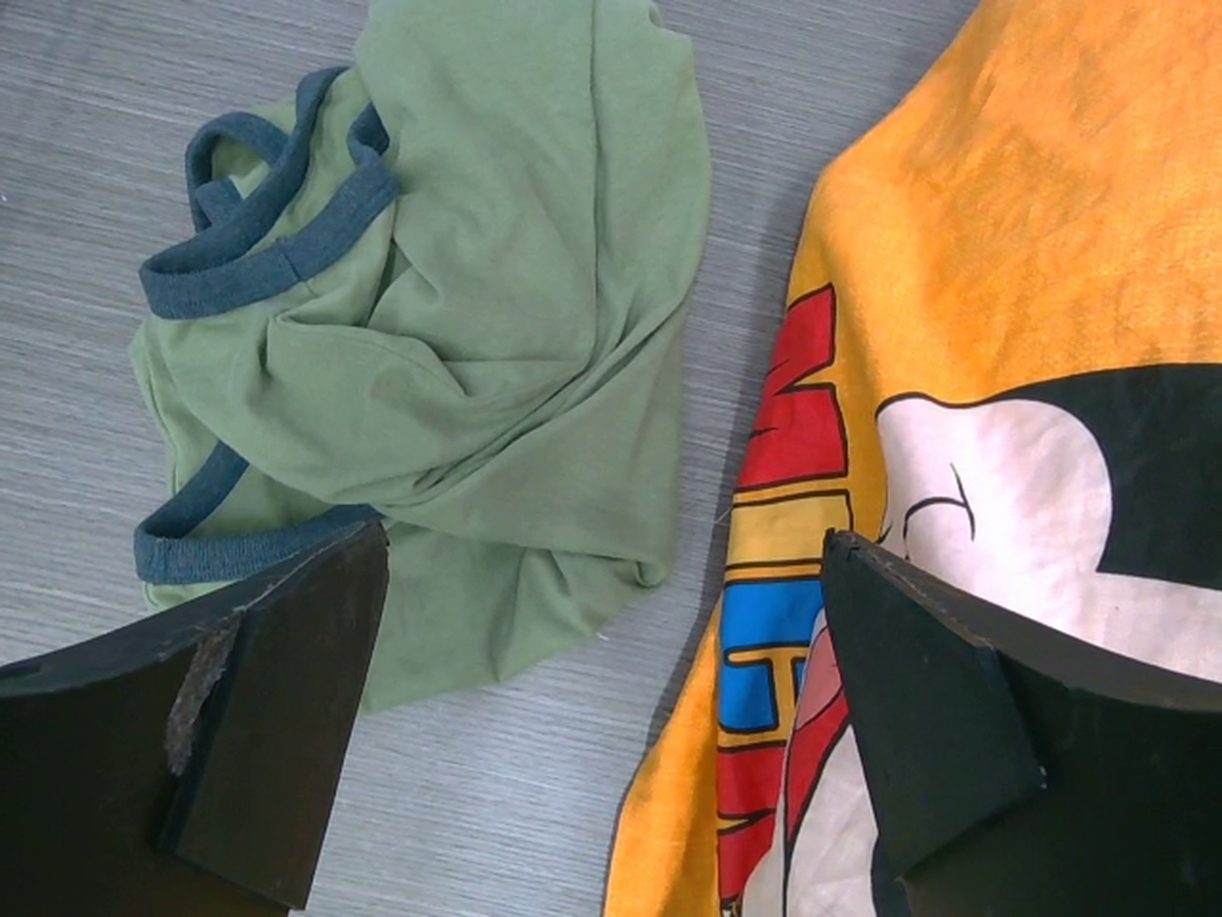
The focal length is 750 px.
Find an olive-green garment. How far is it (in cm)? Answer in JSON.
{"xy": [478, 325], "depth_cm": 27.3}
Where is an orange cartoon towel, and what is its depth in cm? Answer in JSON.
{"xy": [995, 289], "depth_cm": 23.0}
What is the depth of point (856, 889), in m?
0.209
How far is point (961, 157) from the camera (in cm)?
27.1
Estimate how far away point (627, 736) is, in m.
0.305
